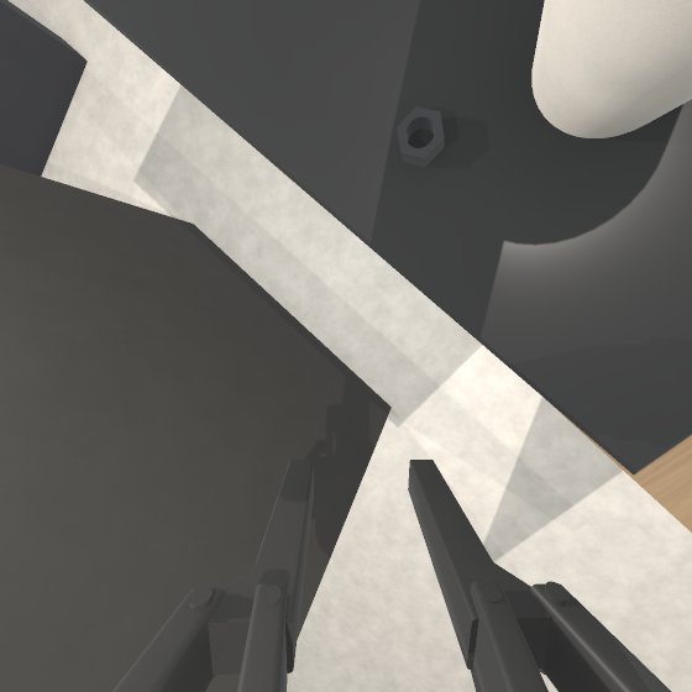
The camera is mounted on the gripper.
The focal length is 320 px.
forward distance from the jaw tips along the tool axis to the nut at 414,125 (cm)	4.9
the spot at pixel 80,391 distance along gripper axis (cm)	25.7
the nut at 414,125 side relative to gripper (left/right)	right
